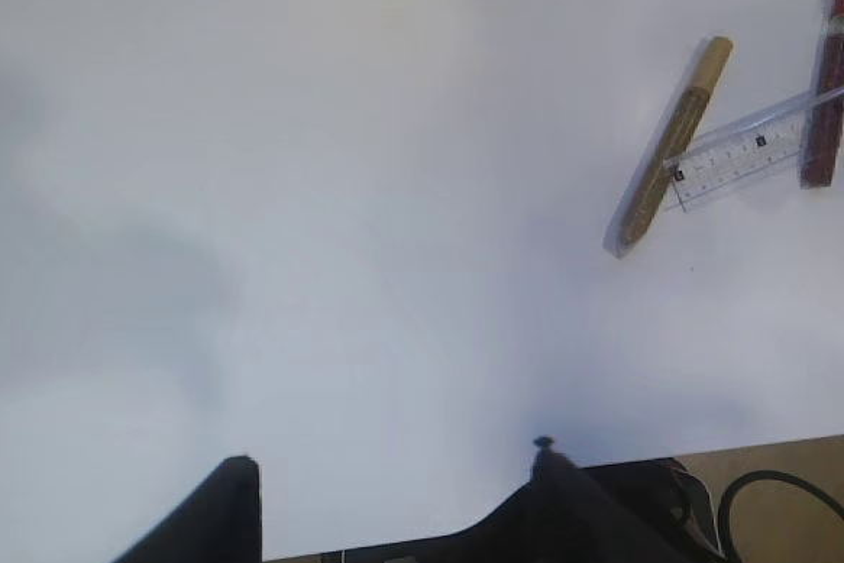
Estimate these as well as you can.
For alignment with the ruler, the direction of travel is right.
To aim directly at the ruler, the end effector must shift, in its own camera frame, up.
